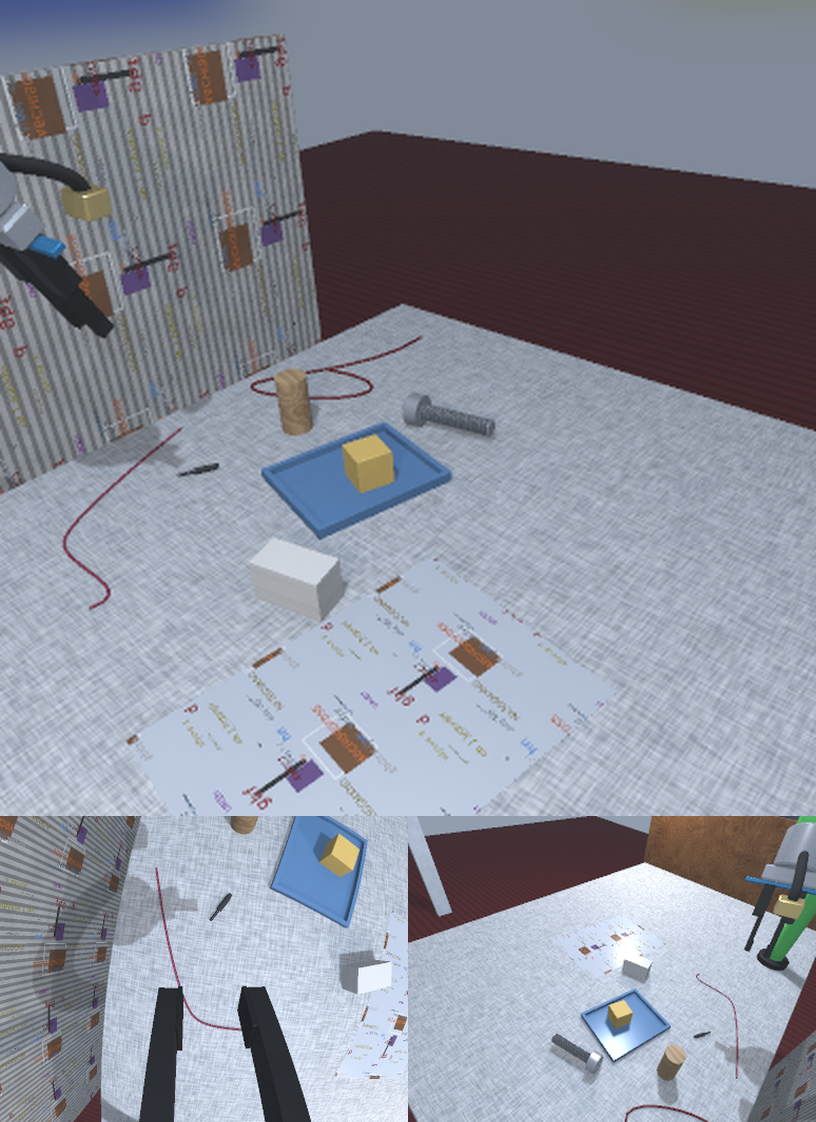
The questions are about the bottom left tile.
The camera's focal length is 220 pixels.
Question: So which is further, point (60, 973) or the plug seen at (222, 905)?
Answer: point (60, 973)

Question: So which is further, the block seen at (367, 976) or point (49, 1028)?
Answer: point (49, 1028)

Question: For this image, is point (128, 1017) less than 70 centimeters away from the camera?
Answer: yes

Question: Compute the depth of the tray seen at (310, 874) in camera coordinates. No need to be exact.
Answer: 28 centimeters

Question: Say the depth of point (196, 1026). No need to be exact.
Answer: 31 centimeters

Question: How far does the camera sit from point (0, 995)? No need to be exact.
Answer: 30 centimeters

